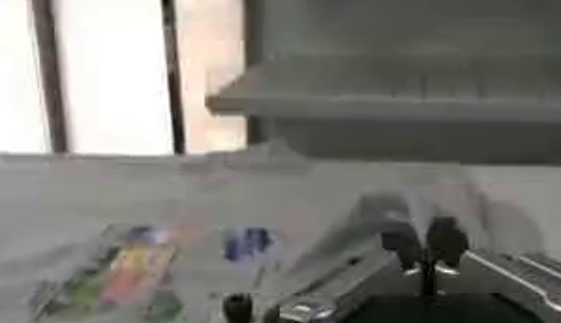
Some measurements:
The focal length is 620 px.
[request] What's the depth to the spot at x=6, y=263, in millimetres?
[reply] Roughly 488 mm
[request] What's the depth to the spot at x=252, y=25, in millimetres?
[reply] Roughly 1558 mm
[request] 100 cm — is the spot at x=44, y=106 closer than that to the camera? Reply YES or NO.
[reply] NO
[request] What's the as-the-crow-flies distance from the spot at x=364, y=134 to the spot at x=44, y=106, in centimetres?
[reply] Roughly 104.5 cm
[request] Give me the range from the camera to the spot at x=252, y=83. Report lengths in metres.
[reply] Roughly 1.319 m
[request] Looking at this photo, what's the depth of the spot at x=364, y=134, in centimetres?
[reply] Roughly 154.3 cm
